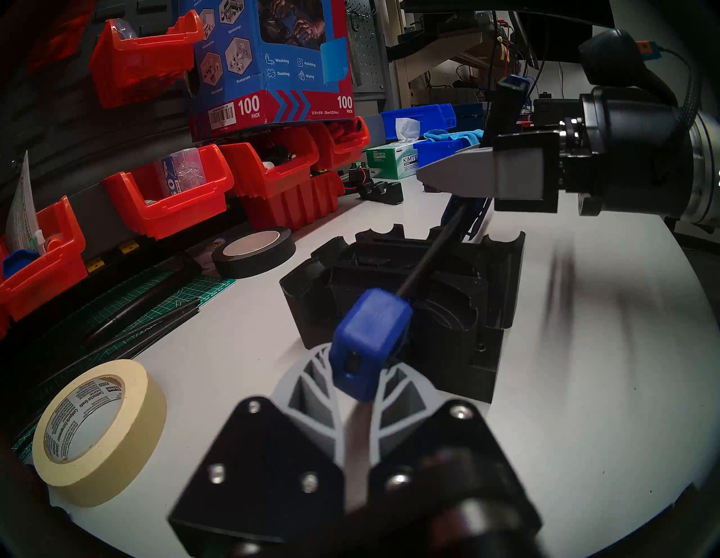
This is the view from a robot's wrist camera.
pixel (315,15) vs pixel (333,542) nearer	pixel (333,542)
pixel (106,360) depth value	21.3 centimeters
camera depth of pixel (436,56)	88.9 centimeters
